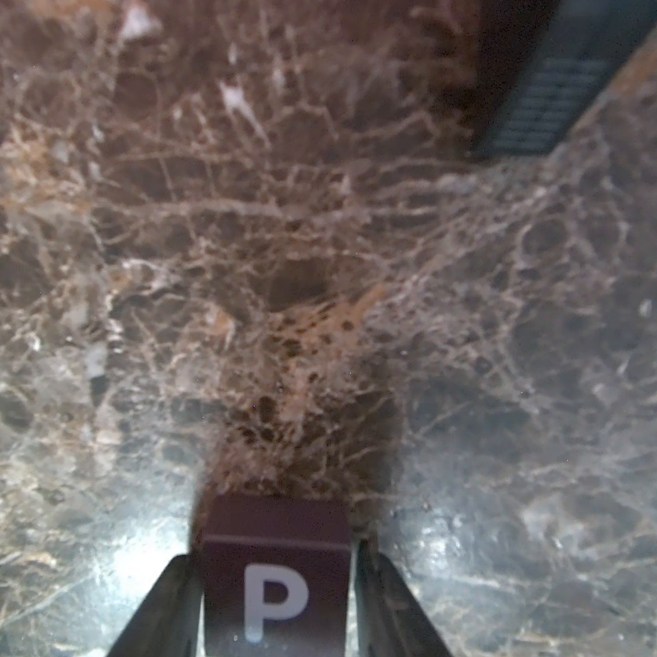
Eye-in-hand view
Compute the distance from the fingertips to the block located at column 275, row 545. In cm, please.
I estimate 2.1 cm.

